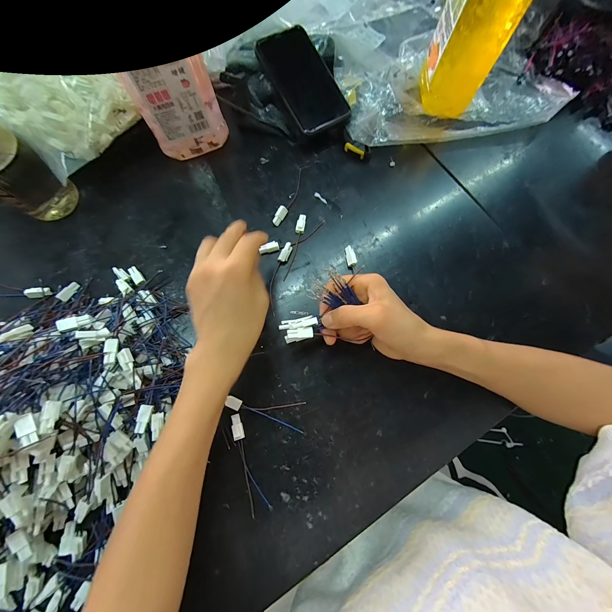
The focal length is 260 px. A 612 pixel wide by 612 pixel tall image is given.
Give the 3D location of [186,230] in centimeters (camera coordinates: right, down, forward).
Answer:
(-15.9, -10.0, 34.6)

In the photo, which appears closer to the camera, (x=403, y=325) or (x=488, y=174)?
(x=403, y=325)

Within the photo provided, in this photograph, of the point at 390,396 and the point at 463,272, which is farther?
the point at 463,272

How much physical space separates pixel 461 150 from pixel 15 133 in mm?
553

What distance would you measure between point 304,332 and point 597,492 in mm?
273

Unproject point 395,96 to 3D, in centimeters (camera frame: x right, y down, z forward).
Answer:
(12.6, -29.5, 36.6)

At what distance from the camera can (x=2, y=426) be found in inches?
7.24

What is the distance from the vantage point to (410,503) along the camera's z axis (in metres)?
0.29

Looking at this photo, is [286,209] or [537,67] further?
[537,67]

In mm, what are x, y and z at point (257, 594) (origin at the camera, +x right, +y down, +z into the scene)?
(-45, 270, 244)

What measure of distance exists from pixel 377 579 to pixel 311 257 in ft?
1.05

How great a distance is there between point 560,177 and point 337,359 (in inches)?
15.71

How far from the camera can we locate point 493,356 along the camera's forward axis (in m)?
0.24

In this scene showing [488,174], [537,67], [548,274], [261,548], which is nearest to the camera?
[261,548]

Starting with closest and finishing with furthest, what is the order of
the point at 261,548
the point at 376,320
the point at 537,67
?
the point at 376,320, the point at 261,548, the point at 537,67

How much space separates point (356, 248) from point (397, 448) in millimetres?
235

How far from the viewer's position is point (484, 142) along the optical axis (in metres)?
0.38

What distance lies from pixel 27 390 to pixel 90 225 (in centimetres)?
23.6

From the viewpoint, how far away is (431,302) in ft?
1.04

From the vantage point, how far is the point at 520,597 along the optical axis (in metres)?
0.16

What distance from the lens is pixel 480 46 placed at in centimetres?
30.9

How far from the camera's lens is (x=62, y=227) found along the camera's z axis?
1.144 feet

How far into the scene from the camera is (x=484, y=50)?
31.2cm
